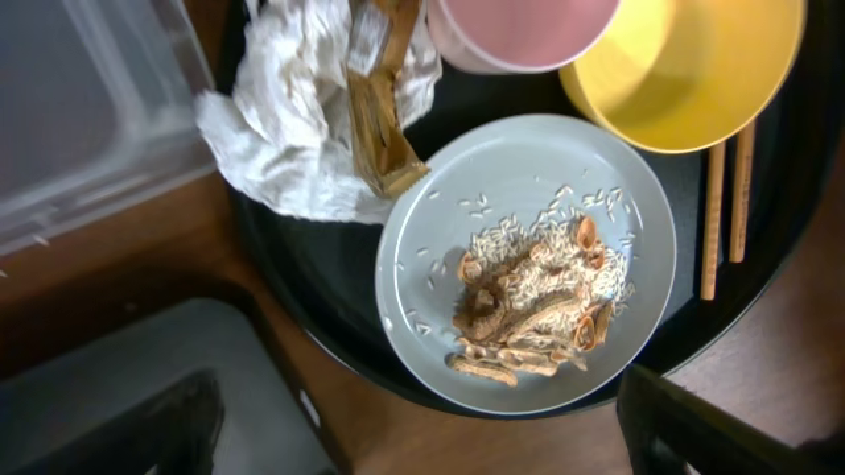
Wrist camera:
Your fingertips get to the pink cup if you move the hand 2.9 cm to the right, 6.9 cm up and 11.4 cm forward.
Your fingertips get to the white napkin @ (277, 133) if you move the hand 7.0 cm to the left, 2.7 cm up and 13.7 cm forward.
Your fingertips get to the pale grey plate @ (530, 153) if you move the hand 6.4 cm to the right, 0.5 cm up and 18.4 cm forward.
